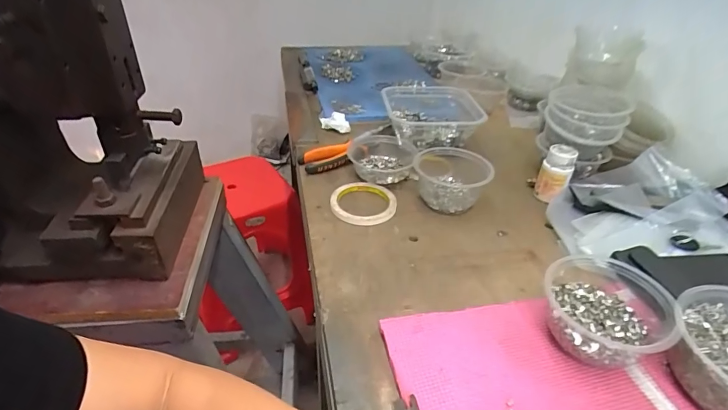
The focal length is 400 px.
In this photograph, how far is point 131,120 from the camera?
49.9cm

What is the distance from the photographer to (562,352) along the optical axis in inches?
16.00

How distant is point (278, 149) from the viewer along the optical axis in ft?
5.588

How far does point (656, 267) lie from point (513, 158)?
1.073ft

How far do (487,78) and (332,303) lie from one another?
2.453 ft

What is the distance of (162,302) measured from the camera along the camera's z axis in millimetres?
488

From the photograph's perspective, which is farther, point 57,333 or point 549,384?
point 549,384

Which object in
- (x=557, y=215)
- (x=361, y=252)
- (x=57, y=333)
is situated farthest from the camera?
(x=557, y=215)

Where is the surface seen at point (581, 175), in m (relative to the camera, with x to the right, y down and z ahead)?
(0.347, -0.047, 0.644)

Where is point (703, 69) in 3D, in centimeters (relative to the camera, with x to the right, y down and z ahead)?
(53.2, -21.2, 63.4)

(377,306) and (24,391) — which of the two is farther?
(377,306)

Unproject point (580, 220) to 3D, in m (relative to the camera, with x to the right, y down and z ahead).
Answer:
(0.309, 0.022, 0.576)

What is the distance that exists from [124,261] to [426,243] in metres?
0.380

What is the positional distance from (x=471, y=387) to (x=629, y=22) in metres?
0.665

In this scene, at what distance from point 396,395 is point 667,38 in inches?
28.15

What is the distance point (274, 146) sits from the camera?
1.707 meters

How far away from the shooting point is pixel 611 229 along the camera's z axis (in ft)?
1.831

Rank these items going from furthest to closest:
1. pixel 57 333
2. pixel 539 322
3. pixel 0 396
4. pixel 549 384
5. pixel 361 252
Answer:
pixel 361 252, pixel 539 322, pixel 549 384, pixel 57 333, pixel 0 396

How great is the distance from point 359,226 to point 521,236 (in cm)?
22.7

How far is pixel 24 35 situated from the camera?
375 millimetres

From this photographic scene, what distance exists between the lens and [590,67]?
0.708 m

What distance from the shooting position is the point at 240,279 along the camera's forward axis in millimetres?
842

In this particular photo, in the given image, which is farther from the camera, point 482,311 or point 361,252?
point 361,252
